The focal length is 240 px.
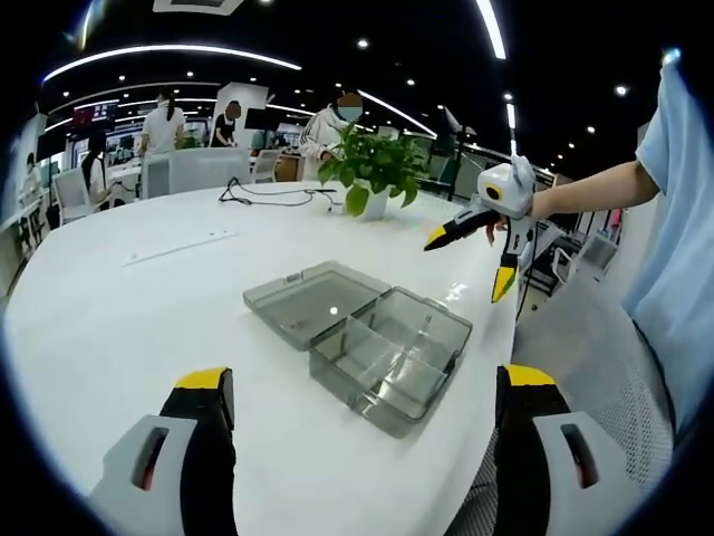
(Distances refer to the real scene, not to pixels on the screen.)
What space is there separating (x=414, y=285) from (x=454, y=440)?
0.288 meters

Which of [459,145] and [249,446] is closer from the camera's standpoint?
[249,446]

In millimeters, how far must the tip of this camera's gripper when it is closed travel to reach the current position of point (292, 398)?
113

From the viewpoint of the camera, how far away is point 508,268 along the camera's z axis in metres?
0.285

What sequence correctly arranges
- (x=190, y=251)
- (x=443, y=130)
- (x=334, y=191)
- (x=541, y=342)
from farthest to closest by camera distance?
1. (x=443, y=130)
2. (x=334, y=191)
3. (x=190, y=251)
4. (x=541, y=342)

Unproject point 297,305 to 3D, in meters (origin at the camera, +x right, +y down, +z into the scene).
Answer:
(-0.077, 0.045, 0.268)

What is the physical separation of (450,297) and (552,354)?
213 millimetres

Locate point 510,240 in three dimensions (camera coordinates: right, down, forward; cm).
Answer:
(20.8, -3.7, 28.4)

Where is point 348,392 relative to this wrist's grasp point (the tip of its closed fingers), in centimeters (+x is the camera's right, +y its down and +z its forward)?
(-1.6, 5.2, 7.1)

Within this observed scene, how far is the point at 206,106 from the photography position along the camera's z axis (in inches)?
145.00

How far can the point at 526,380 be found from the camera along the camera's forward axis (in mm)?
76

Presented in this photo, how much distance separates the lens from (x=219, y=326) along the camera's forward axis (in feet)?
0.773

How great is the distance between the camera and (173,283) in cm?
27.6

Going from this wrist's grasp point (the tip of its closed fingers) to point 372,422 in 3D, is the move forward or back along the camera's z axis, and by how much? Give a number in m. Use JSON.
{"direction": "forward", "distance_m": 0.060}

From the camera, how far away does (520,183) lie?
24.9 cm

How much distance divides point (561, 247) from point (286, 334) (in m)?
2.985

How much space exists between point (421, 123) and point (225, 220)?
564.9 cm

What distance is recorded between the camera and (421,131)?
4942 millimetres

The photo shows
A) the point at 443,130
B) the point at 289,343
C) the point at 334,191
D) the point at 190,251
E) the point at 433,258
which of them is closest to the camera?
the point at 289,343

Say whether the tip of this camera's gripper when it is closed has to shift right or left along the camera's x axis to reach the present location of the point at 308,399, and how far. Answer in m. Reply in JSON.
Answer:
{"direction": "left", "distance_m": 0.053}

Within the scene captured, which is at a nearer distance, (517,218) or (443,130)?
(517,218)

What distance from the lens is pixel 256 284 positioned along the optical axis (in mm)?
328

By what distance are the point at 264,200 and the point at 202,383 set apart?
804 mm

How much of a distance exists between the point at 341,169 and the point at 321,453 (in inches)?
26.41

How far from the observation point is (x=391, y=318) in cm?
31.3

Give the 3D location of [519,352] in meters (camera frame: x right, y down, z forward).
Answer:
(0.252, 0.137, 0.300)

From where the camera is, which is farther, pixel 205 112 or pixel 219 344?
pixel 205 112
